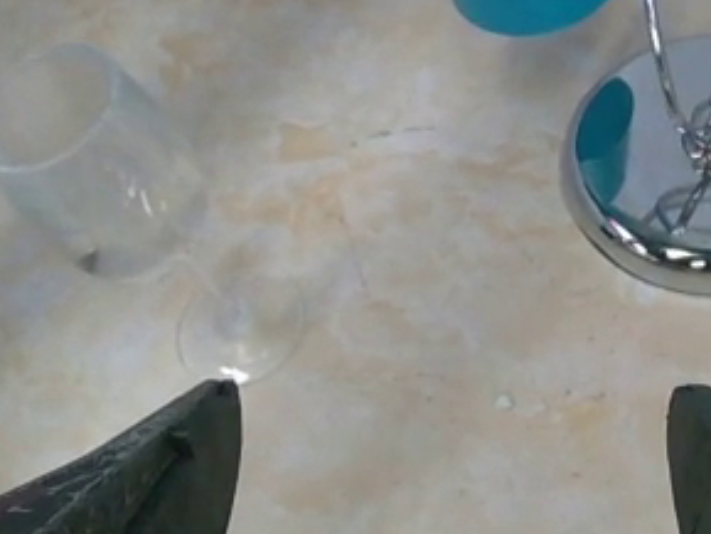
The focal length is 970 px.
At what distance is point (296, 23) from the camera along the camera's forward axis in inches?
23.78

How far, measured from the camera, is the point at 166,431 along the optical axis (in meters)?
0.123

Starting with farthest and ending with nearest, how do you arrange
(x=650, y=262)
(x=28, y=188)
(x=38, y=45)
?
1. (x=38, y=45)
2. (x=650, y=262)
3. (x=28, y=188)

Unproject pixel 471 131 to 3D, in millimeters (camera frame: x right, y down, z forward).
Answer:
(63, -73, 520)

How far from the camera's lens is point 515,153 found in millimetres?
504

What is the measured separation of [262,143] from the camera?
0.562 metres

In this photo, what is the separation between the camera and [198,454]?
0.421 feet

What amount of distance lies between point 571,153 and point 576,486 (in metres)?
0.164

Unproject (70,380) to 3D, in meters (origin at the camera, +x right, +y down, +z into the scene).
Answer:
(-0.146, 0.059, 0.519)

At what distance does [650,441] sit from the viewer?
1.331 ft

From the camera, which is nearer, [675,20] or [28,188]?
[28,188]

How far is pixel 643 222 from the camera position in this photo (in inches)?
17.23

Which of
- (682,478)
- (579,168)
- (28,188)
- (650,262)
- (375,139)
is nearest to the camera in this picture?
(682,478)

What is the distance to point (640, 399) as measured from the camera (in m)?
0.417

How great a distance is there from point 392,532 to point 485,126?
222 mm

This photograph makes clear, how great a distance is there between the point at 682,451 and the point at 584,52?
426 millimetres

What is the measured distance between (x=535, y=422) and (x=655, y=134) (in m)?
0.152

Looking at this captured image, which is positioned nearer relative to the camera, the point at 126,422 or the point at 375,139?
the point at 126,422

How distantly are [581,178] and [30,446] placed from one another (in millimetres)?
306

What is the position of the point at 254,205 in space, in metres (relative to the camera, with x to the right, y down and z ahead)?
(-0.054, -0.034, 0.540)

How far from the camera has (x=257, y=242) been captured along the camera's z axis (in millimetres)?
527

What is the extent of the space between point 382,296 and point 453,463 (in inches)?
3.81

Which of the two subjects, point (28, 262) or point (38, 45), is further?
point (38, 45)
